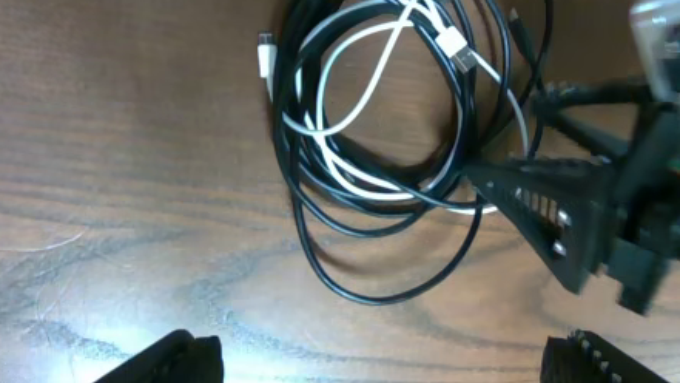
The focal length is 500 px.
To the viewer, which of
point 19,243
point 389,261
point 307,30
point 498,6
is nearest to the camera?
point 19,243

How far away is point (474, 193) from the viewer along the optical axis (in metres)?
0.314

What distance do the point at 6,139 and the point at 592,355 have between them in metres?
0.260

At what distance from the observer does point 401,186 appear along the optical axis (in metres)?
0.288

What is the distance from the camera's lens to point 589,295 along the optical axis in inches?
13.39

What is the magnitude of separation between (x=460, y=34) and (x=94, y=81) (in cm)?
20.5

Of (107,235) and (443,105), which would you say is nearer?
(107,235)

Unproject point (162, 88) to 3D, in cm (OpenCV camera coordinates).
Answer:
(-9.0, -5.2, 26.3)

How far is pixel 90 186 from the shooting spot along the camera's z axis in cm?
25.4

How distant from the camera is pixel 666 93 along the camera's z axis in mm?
174

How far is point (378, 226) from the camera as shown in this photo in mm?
296

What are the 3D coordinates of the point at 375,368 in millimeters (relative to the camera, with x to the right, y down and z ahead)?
(22, 104, 295)

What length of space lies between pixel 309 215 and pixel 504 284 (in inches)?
5.44

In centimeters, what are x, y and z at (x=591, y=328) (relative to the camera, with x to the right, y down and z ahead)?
(17.8, 9.7, 34.1)

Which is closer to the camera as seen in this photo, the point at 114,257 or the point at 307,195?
the point at 114,257

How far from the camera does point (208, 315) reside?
0.269m

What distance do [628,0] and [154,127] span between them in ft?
1.113

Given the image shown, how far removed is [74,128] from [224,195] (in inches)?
3.02

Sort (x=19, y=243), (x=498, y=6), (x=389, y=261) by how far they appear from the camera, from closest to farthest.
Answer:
(x=19, y=243) < (x=389, y=261) < (x=498, y=6)

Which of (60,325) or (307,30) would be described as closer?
(60,325)

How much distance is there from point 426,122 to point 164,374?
0.807 feet

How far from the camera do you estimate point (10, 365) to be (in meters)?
0.245

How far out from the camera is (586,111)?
0.336m
